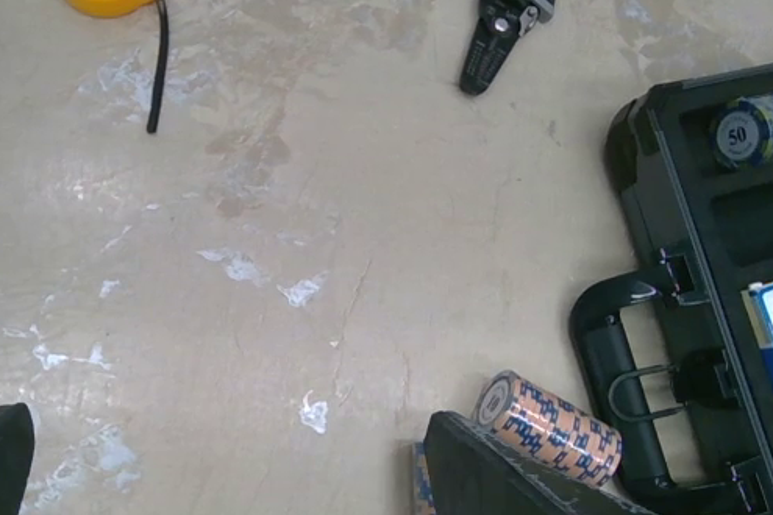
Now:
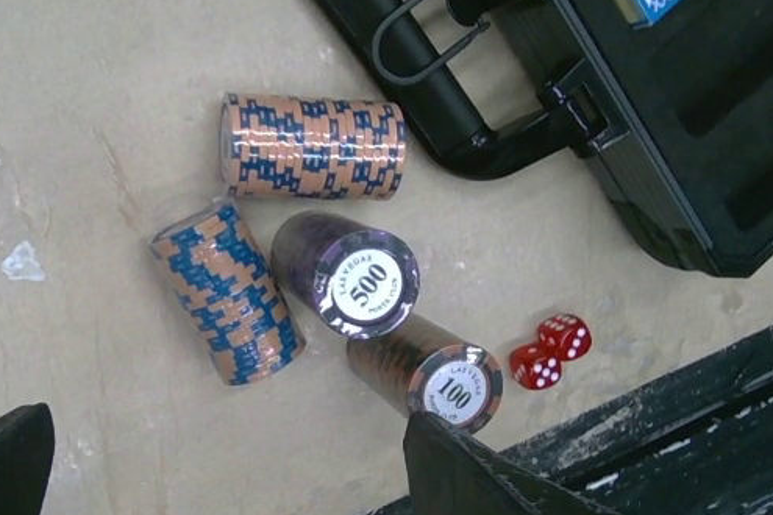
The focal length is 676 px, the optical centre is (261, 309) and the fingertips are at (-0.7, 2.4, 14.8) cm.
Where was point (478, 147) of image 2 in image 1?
[658, 487]
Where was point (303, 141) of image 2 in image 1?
[555, 422]
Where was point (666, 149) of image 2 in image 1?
out of view
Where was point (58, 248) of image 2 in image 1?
[343, 417]
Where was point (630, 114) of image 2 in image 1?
out of view
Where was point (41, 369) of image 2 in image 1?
[285, 496]
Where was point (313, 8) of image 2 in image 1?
[569, 348]
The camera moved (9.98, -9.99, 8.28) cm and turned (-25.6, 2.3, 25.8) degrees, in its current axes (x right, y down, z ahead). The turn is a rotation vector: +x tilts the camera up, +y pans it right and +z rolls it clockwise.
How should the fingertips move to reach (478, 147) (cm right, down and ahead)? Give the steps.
Same point in image 1: (658, 487)
Lens distortion: small
Without the rotation = (658, 487) rotated by (25.6, -2.3, -25.8) degrees = (608, 0)
Disparity in y = 0 - 147 = -147 px
Pixels from centre = 0 - 309 = -309 px
Depth = (focal length * move down - pixels from centre * move ahead) / disparity = (676 * (-9.99) - (-309) * 8.28) / (-147) = (-6753.24 - (-2558.52)) / (-147) = -4194.72 / (-147) = 28.5 cm
Right of the camera = (x - centre x) * depth / focal length = (478 - 261) * 28.5 / 676 = 9.1 cm
Down from the camera = (y - centre y) * depth / focal length = (147 - 309) * 28.5 / 676 = -6.8 cm
From the fingertips = (right, down, depth) - fingertips = (9.1, -6.8, 28.5) - (-0.7, 2.4, 14.8) = (9.8, -9.2, 13.7) cm
Would the fingertips close on that exact spot? no
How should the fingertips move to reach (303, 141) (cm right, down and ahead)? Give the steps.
Same point in image 1: (555, 422)
Lens distortion: small
Without the rotation = (555, 422) rotated by (25.6, -2.3, -25.8) degrees = (494, -19)
Disparity in x = 494 - 303 = 191 px
Pixels from centre = 494 - 261 = 233 px
Depth = (focal length * move right - pixels from centre * move ahead) / disparity = (676 * 9.98 - 233 * 8.28) / 191 = (6746.48 - 1929.24) / 191 = 4817.24 / 191 = 25.2 cm
Right of the camera = (x - centre x) * depth / focal length = (303 - 261) * 25.2 / 676 = 1.6 cm
Down from the camera = (y - centre y) * depth / focal length = (141 - 309) * 25.2 / 676 = -6.3 cm
From the fingertips = (right, down, depth) - fingertips = (1.6, -6.3, 25.2) - (-0.7, 2.4, 14.8) = (2.3, -8.7, 10.4) cm
Would the fingertips close on that exact spot? no
